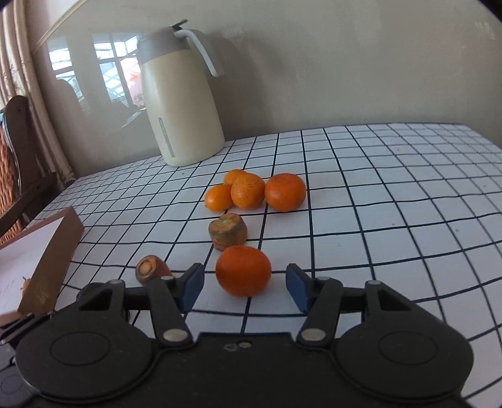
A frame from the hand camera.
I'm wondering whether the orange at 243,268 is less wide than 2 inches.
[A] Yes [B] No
[A] Yes

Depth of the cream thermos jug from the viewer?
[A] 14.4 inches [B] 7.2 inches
[A] 14.4 inches

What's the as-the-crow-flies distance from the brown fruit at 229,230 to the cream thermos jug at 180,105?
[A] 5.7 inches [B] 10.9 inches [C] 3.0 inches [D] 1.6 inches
[B] 10.9 inches

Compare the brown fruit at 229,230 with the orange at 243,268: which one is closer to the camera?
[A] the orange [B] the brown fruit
[A] the orange

